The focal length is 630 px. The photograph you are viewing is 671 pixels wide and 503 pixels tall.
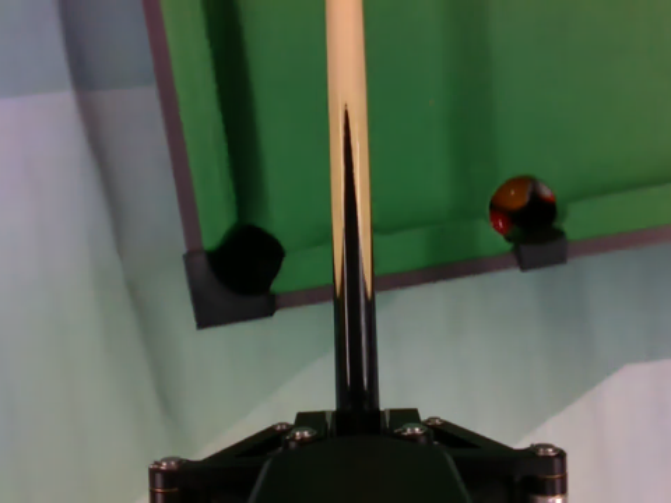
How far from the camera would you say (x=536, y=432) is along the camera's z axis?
0.39 meters

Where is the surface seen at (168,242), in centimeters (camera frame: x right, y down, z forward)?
(-10.2, -0.5, 38.9)

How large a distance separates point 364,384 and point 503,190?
189 millimetres

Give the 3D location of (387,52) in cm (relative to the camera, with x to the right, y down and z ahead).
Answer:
(2.7, -10.2, 32.6)

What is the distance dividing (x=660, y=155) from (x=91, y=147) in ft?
1.06

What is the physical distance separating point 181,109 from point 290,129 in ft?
0.18

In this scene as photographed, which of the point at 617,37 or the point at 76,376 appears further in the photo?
the point at 76,376

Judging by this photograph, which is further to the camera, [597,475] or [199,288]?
[597,475]

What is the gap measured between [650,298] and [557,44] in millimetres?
169

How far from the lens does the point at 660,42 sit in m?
0.32

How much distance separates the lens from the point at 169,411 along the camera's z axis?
15.58 inches

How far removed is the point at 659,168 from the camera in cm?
32.4

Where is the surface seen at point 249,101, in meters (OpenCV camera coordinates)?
(-0.044, -0.077, 0.328)

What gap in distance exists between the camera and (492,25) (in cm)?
32.4

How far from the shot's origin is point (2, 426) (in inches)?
15.71

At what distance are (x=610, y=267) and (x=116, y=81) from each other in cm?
31.9

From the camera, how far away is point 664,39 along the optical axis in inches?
12.63

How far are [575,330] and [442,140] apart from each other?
0.15 m

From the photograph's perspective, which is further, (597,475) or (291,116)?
(597,475)

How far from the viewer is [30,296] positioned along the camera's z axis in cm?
39.4

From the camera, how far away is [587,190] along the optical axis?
326mm
